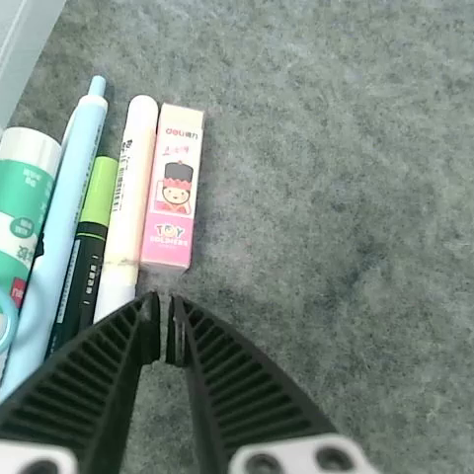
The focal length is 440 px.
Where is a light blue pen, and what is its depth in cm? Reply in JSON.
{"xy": [71, 197], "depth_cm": 14.9}
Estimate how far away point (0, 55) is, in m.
0.17
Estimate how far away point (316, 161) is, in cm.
18.1
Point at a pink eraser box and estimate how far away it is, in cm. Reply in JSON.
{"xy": [174, 202], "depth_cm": 15.0}
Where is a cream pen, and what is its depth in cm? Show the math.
Position in the image: (127, 197)
Endpoints: (112, 207), (145, 212)
Apparent size = √((145 − 112)² + (212 − 207)²) = 33 px
Actual size ≈ 1.1 cm
Distance = focal length × actual size / apparent size = 440 × 1.1 / 33 = 14.7 cm
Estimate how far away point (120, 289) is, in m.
0.14
